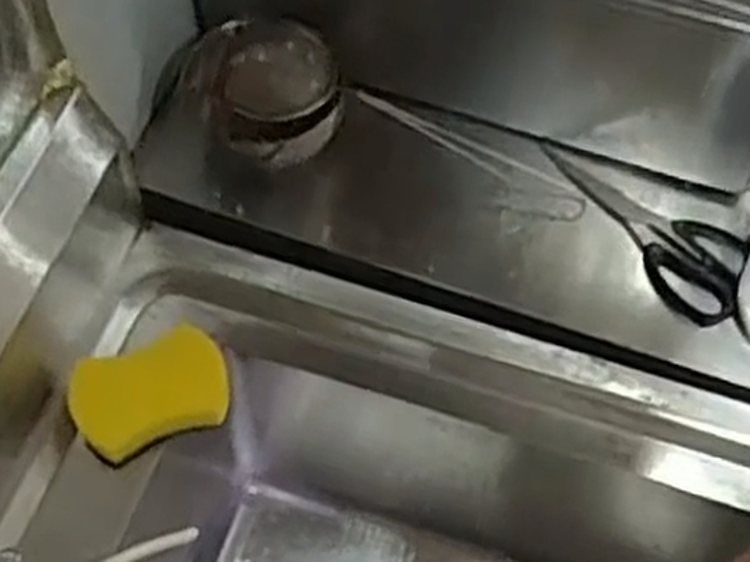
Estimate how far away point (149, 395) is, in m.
0.698
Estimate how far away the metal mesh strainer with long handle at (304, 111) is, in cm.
77.3
